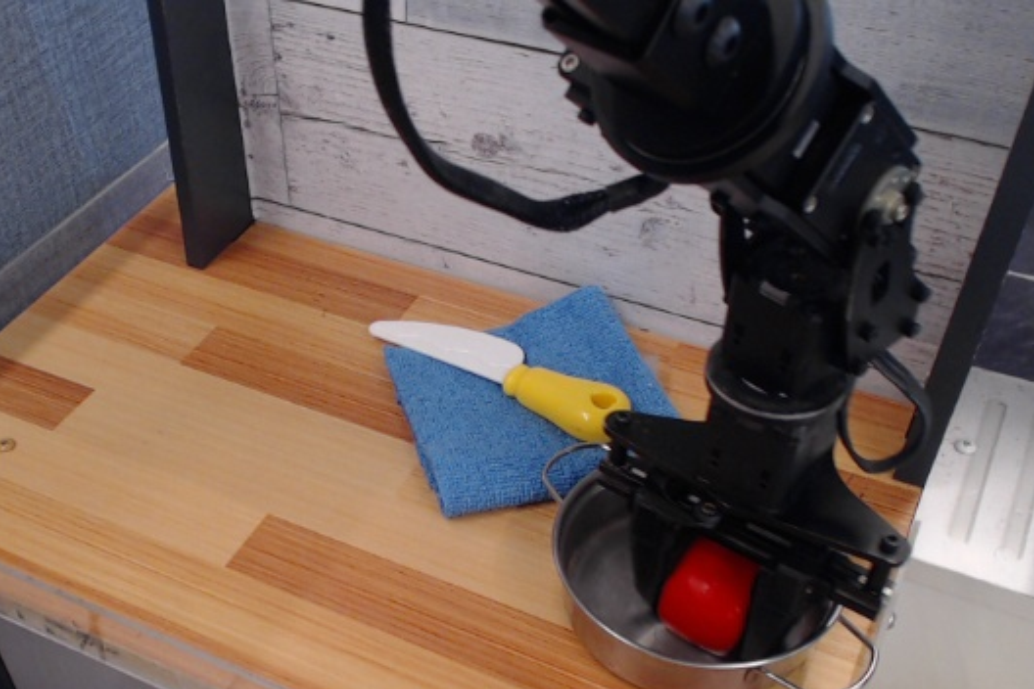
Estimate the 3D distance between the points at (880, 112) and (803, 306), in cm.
5.9
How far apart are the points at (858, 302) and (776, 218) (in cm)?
4.8
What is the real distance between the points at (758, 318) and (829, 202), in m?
0.057
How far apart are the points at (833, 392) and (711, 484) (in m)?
0.051
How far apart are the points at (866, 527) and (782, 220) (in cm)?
13.1
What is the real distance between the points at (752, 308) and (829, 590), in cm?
10.3
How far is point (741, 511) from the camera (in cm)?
36.8
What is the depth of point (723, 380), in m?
0.343
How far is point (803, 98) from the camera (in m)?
0.228
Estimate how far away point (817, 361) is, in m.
0.326
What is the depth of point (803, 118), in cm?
22.9
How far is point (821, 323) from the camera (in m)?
0.315
